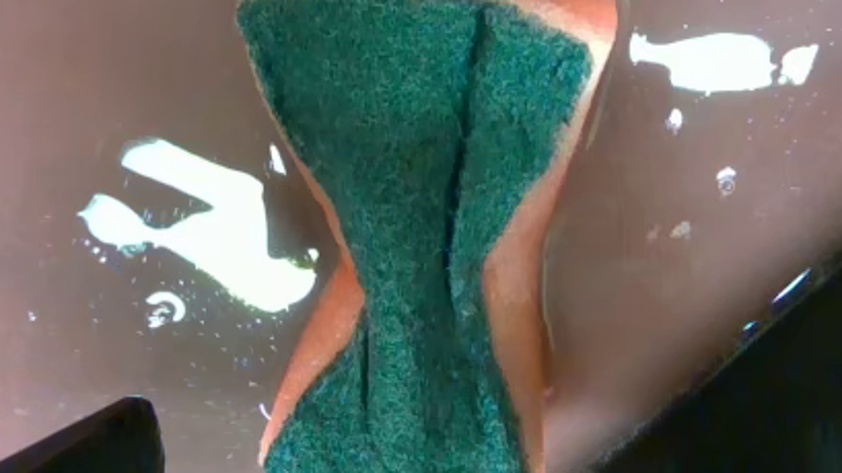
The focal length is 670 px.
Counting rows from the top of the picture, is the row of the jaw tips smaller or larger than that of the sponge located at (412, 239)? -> The row number is larger for the jaw tips.
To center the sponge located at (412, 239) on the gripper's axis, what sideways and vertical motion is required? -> Go 10 millimetres to the left and 24 millimetres up.
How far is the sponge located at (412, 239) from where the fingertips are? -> It measures 30 millimetres.
